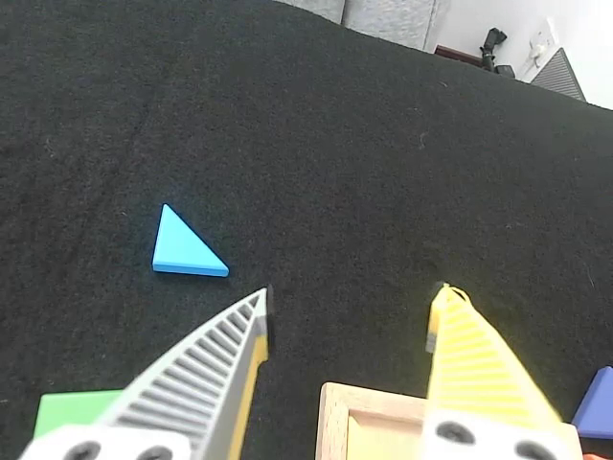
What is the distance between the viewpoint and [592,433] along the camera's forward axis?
7.83 inches

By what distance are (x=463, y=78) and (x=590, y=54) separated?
78.8 cm

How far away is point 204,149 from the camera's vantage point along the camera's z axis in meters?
0.247

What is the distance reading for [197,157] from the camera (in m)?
0.242

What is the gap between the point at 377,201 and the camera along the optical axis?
25.3 centimetres

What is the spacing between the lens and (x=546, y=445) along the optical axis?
0.073 m

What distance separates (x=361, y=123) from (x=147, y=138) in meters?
0.135

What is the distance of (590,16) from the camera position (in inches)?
36.56

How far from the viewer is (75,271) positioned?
192mm

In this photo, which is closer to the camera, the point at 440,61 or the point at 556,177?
the point at 556,177

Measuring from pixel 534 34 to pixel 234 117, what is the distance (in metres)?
1.175

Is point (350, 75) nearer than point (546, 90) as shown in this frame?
Yes

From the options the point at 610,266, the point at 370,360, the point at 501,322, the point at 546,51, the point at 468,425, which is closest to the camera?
the point at 468,425

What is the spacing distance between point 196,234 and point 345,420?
0.357 ft

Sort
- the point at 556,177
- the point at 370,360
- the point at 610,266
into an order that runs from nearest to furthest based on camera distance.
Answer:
the point at 370,360 → the point at 610,266 → the point at 556,177

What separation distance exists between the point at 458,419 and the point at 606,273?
242mm

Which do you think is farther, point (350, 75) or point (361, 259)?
point (350, 75)

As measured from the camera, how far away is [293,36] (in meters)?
0.320

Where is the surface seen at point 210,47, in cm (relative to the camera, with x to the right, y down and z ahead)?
(-5.8, -11.9, 29.4)

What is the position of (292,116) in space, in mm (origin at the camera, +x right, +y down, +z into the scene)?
(-2, -69, 276)

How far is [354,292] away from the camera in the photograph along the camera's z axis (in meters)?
0.218

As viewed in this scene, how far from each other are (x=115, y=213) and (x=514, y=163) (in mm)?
254

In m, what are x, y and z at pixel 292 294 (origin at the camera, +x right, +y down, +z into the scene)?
(-0.002, 0.034, 0.210)
